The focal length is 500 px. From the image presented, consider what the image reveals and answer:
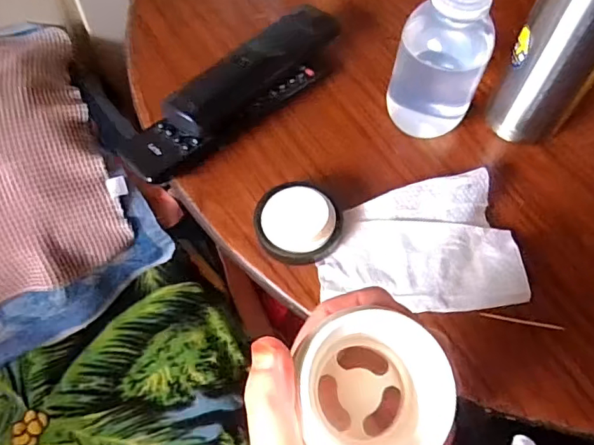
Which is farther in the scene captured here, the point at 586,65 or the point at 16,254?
the point at 16,254

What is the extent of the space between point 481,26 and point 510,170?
124mm

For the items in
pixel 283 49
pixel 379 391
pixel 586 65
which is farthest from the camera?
pixel 283 49

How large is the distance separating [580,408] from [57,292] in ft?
1.71

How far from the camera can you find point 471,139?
1.455 ft

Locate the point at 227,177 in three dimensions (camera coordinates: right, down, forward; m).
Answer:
(-0.056, -0.036, 0.408)

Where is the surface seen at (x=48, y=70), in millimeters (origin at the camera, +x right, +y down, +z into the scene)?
(-305, -187, 617)

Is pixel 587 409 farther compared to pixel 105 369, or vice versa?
pixel 105 369

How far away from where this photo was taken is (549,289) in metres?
0.37

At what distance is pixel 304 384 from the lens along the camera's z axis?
0.627ft

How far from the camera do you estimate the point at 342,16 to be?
0.53 metres

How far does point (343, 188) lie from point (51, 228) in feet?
1.13

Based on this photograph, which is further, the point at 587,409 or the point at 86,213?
the point at 86,213

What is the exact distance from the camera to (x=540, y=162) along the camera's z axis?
0.43m

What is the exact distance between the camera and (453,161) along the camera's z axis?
431 mm

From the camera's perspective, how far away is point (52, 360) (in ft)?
1.96

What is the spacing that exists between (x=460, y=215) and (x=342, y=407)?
0.695ft

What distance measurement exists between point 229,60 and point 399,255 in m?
0.21

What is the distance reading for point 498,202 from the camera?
40.7cm

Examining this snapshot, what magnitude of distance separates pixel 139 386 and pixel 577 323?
0.47 meters

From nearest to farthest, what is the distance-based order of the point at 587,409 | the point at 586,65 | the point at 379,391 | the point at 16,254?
the point at 379,391
the point at 587,409
the point at 586,65
the point at 16,254

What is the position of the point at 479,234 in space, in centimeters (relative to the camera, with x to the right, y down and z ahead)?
(13.9, 0.9, 38.3)

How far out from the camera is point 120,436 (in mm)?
568
